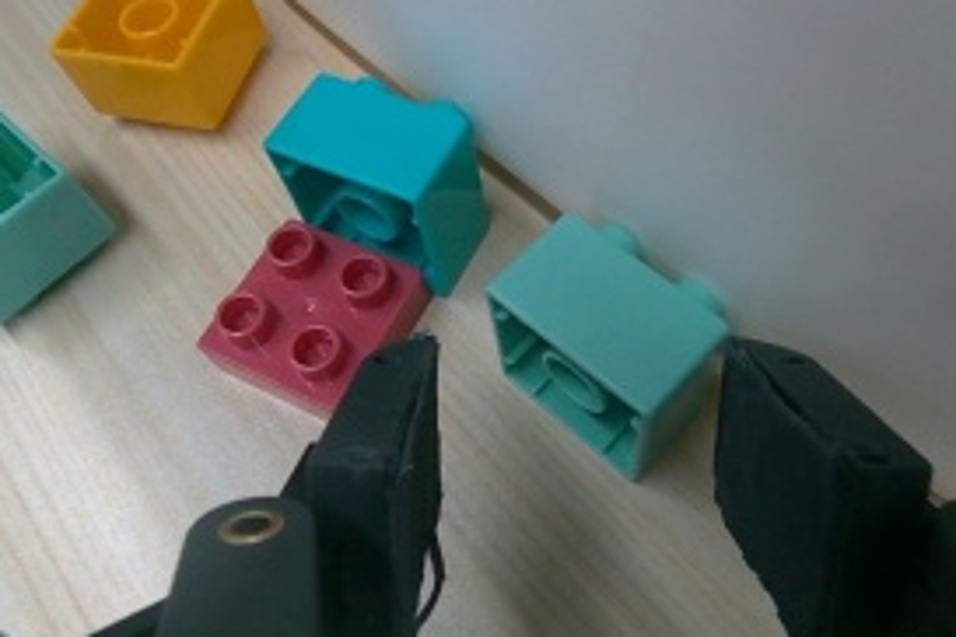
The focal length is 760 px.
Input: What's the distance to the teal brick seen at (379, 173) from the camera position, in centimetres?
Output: 12.6 centimetres
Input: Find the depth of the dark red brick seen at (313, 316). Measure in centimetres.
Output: 14.0 centimetres
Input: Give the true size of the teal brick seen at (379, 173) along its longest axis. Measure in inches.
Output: 1.7 inches
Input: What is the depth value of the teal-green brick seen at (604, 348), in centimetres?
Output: 10.8 centimetres
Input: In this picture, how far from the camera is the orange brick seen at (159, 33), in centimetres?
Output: 16.1 centimetres
